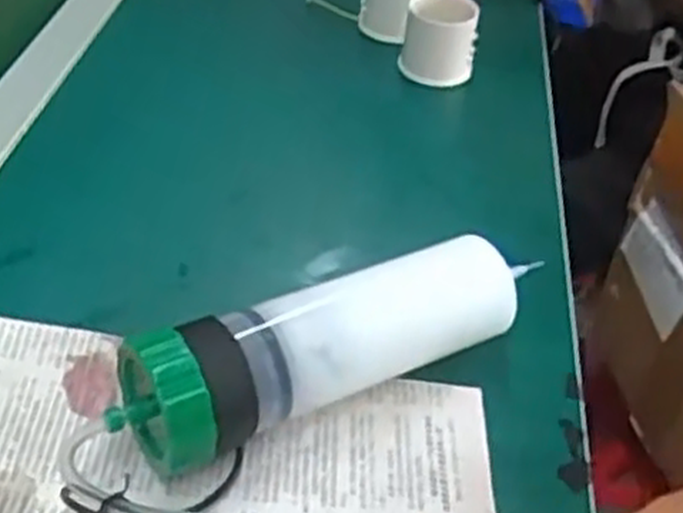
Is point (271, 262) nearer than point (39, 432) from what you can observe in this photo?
No

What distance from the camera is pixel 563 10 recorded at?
2.347 meters

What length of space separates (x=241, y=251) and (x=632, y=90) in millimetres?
696

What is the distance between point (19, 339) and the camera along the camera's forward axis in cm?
43.9

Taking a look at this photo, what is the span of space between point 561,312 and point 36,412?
0.271 metres

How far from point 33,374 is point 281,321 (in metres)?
0.124

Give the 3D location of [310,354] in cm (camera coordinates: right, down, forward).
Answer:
(-1.4, 4.2, 40.7)

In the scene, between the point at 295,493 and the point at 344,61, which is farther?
the point at 344,61

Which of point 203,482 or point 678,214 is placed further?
point 678,214

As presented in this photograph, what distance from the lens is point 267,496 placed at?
40.5 centimetres

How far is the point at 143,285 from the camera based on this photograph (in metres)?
0.517

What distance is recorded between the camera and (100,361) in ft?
1.450

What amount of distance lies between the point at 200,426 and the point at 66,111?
1.032ft

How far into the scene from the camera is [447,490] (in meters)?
0.413

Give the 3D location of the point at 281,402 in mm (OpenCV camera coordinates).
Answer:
(-26, 64, 409)

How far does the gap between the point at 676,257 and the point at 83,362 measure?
495mm

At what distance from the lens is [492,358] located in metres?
0.479

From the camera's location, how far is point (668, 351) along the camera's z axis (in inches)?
29.86

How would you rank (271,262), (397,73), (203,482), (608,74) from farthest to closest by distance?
(608,74) > (397,73) > (271,262) > (203,482)

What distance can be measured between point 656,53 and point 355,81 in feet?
1.634

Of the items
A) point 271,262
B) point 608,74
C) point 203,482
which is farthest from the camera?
point 608,74

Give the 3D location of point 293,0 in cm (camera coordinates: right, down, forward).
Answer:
(-4.2, -21.9, 77.9)

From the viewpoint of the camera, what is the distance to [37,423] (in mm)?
418
